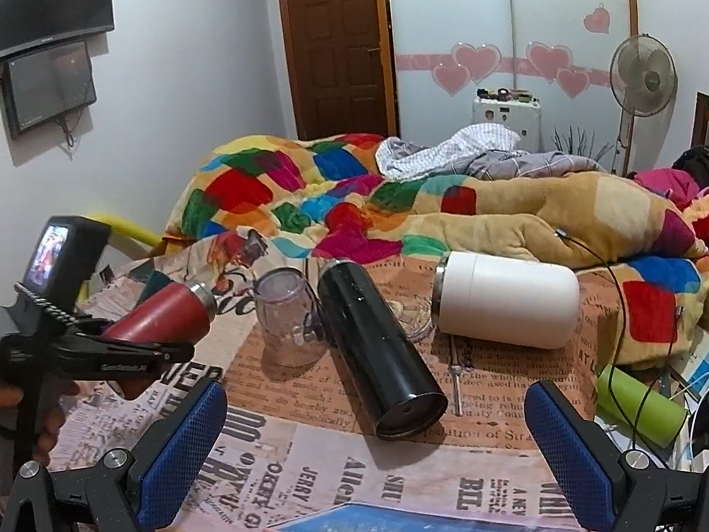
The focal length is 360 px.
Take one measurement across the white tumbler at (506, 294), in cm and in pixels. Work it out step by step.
Real size ≈ 8.1 cm
Opposite edges: (500, 342), (512, 258)
Apparent size = √((512 − 500)² + (342 − 258)²) = 85 px
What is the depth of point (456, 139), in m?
1.017
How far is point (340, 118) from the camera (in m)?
2.697
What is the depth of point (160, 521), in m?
0.062
